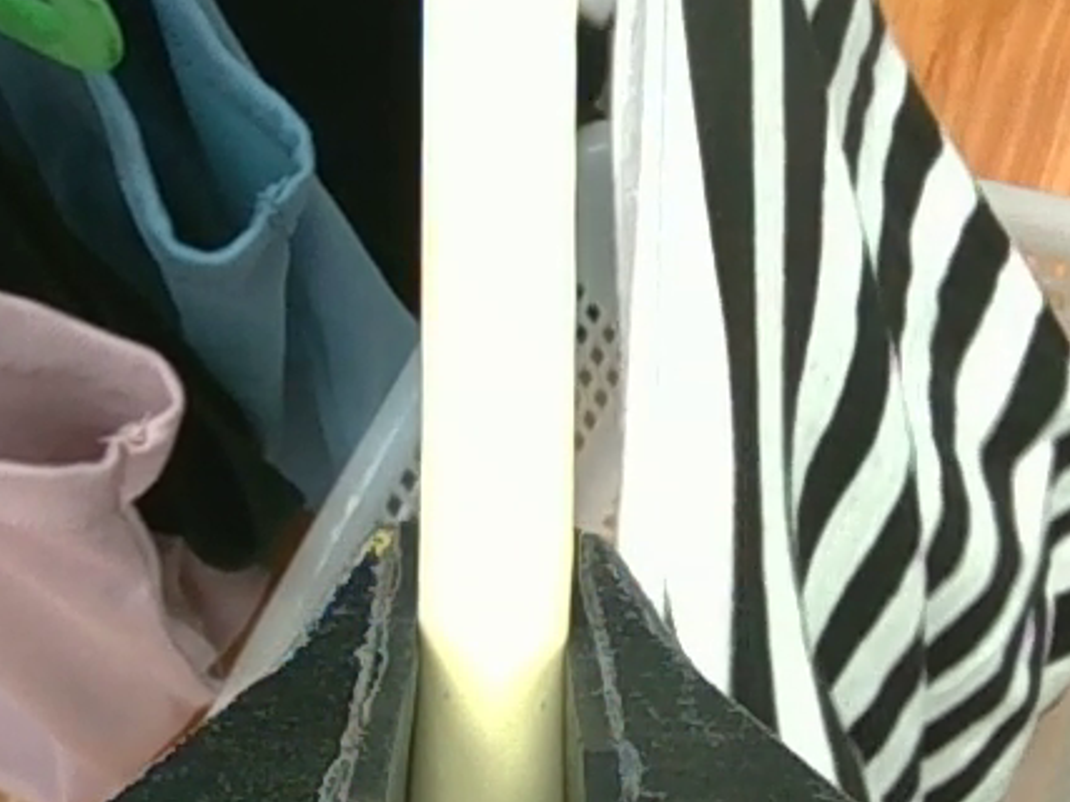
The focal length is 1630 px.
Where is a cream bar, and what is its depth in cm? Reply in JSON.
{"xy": [502, 587], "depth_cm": 11.8}
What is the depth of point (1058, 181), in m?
0.67
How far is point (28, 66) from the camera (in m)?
0.37
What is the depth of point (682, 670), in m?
0.11
